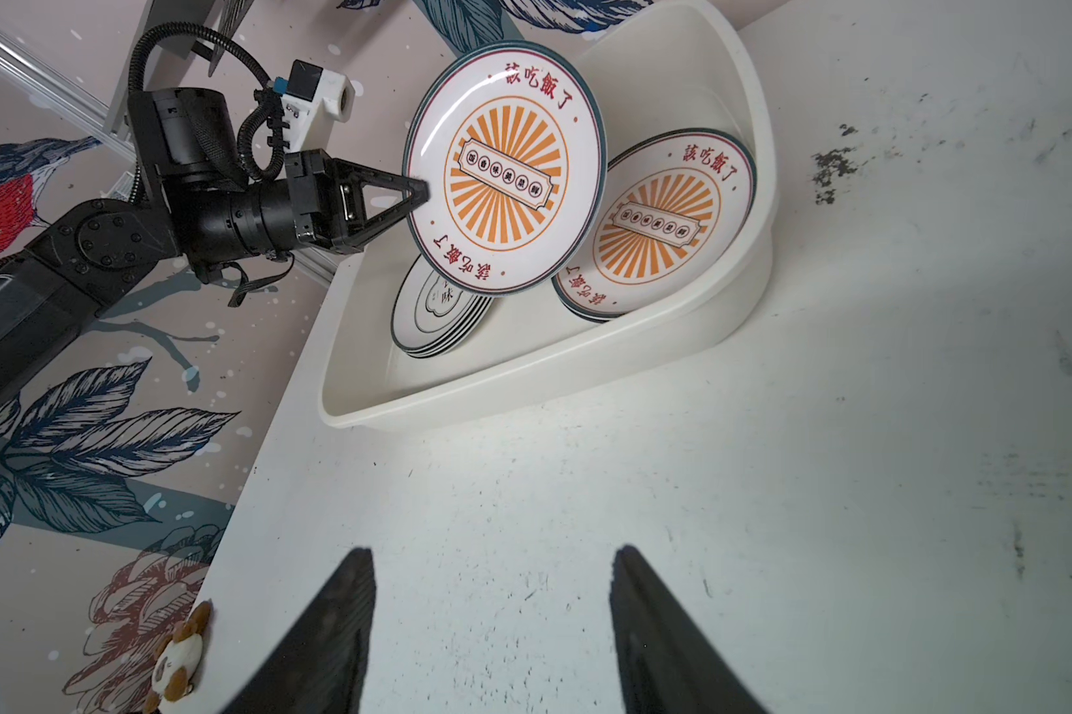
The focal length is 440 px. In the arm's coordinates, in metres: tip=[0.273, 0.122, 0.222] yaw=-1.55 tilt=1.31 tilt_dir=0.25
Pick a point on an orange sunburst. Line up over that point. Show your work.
Orange sunburst: at (509, 122)
Going straight down, the gripper lands at: (771, 669)
Gap right in the image: about -0.019 m
Gap up in the image: about 0.311 m
Image right, in the arm's axes = (cos(yaw), sin(yaw)) = (cos(-1.55), sin(-1.55)) = (0.021, -1.000)
Image up, in the arm's axes = (-sin(yaw), cos(yaw)) = (1.000, 0.021)
Move = gap right * image right + gap up * image up = -0.019 * (0.021, -1.000) + 0.311 * (1.000, 0.021) = (0.311, 0.026) m
New position = tip + move = (0.273, 0.122) + (0.311, 0.026) = (0.584, 0.148) m
Length of the move = sqrt(0.311^2 + 0.026^2) = 0.312 m
Lined up already (within 0.02 m)? 0.312 >= 0.02, so no
